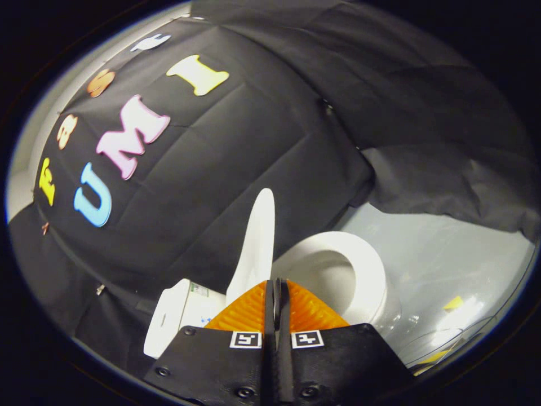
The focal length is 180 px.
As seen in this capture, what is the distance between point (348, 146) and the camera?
0.740 metres

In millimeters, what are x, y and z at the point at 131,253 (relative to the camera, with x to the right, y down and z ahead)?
(-691, 272, 686)

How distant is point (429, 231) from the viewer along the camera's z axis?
1.510ft

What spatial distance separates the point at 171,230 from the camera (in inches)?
26.95

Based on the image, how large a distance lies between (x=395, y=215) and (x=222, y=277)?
0.835 metres

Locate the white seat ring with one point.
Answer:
[369, 270]

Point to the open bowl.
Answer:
(329,279)

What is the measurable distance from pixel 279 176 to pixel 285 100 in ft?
1.146

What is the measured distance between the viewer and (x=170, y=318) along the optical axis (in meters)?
0.303

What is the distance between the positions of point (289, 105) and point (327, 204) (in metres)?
0.498

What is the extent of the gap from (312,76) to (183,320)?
39.19 inches

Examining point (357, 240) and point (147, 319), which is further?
point (147, 319)

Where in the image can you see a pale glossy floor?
(448,259)

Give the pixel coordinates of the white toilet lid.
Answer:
(255,248)

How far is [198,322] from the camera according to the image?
30.7 centimetres

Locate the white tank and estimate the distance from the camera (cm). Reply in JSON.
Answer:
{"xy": [177, 316], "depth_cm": 30.1}

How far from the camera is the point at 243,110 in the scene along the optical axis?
0.594m

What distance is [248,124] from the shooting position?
2.012 ft

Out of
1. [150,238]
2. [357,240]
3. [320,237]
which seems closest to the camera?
[357,240]

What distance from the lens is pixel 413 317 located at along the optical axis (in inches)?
11.79

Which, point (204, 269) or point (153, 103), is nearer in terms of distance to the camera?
point (153, 103)

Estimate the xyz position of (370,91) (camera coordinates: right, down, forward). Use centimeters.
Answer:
(34.9, -47.0, 47.0)
